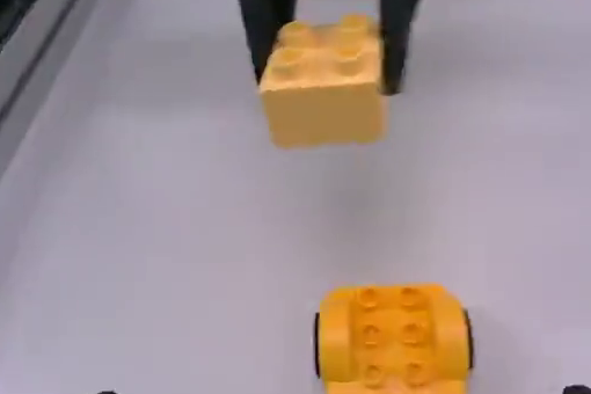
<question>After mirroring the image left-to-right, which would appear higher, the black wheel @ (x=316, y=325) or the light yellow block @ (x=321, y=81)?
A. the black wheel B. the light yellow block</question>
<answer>B</answer>
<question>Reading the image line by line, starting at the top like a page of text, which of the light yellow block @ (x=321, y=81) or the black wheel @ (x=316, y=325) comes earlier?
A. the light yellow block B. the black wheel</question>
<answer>A</answer>
